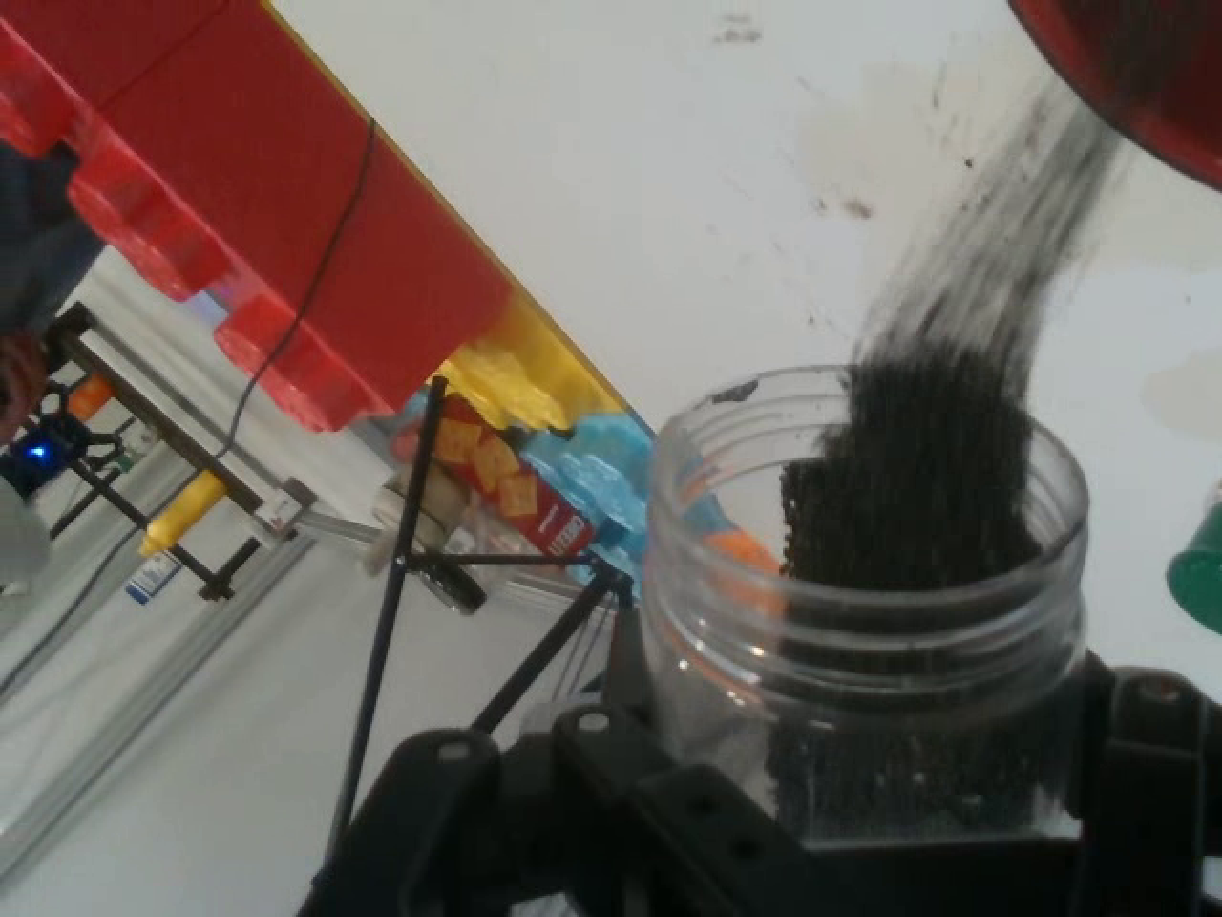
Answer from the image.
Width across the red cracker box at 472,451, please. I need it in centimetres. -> 4.9 cm
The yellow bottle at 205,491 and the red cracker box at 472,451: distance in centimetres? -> 108.4 cm
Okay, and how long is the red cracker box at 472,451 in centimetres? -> 18.8 cm
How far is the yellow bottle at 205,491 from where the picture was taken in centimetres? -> 204.4 cm
